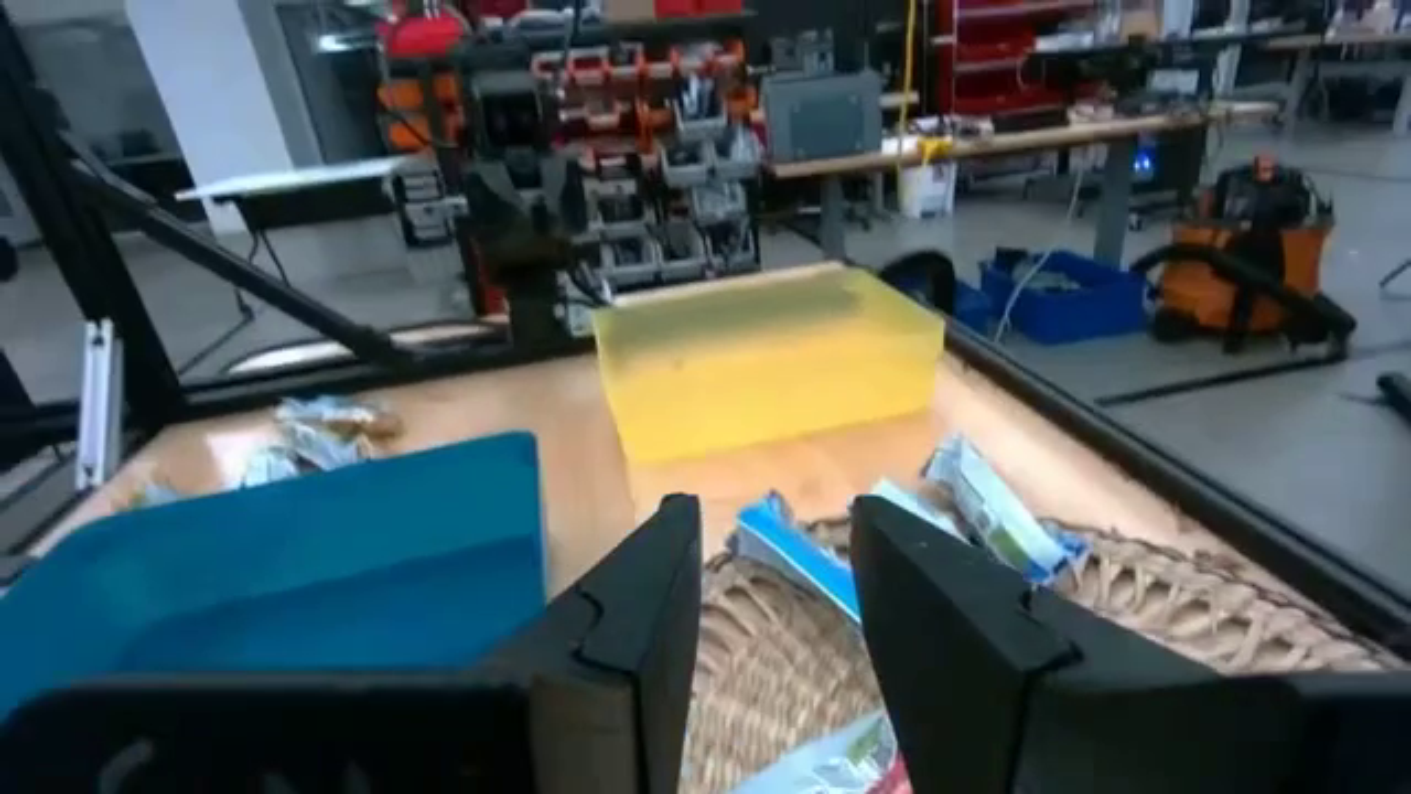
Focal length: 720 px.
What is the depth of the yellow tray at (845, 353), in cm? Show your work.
Physical size ≈ 24.7 cm
Edge pixels: (606, 389), (941, 322)
Apparent size = √((941 - 606)² + (389 - 322)²) = 342 px
Distance = focal length × physical size / apparent size = 720 × 24.7 / 342 = 52.0 cm
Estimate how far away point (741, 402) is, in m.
0.505
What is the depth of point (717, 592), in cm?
37.3
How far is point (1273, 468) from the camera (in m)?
1.906
